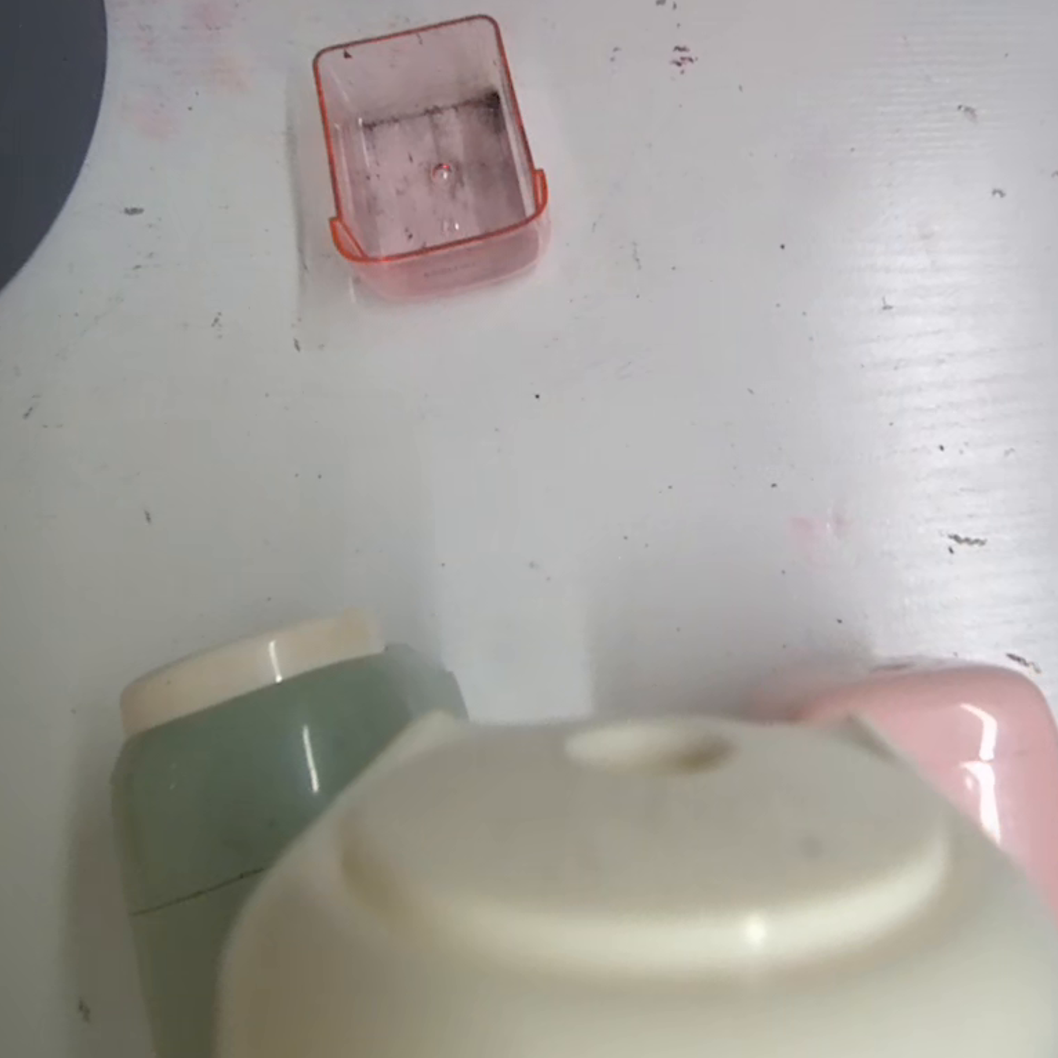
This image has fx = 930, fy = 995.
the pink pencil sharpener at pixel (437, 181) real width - 57 millimetres
